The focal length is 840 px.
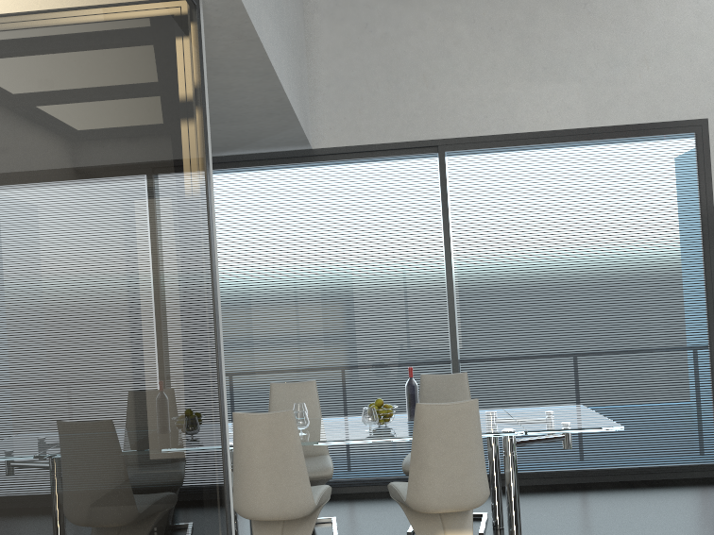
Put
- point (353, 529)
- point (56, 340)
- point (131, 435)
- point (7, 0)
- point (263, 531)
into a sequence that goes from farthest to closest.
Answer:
point (353, 529), point (263, 531), point (131, 435), point (56, 340), point (7, 0)

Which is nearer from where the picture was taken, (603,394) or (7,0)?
(7,0)

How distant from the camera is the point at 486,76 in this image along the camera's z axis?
21.5 feet

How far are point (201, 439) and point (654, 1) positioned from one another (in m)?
5.33

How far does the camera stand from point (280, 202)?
660cm

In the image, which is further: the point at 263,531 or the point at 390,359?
the point at 390,359

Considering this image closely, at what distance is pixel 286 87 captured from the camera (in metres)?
4.90

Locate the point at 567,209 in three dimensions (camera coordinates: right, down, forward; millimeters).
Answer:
(1600, -437, 6495)

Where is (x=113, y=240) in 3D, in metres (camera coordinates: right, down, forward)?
(-0.59, -0.07, 2.02)

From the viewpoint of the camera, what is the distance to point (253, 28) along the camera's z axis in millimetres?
3695

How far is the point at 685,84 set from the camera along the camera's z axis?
6504 millimetres

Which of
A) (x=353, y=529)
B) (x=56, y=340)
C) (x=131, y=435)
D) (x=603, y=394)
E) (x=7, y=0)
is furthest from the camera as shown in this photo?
(x=603, y=394)

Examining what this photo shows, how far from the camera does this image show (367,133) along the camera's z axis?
6.57m

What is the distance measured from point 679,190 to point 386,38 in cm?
251

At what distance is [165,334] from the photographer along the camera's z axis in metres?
2.43

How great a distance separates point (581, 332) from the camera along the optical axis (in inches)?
254

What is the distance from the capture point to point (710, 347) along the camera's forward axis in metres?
6.41

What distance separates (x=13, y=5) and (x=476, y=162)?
5.24m

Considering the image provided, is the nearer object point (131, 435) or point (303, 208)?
point (131, 435)

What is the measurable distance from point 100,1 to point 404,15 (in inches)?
190

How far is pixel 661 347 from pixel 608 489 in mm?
1147

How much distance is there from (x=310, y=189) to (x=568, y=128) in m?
2.02

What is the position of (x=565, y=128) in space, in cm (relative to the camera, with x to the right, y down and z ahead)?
(159, -106, 652)
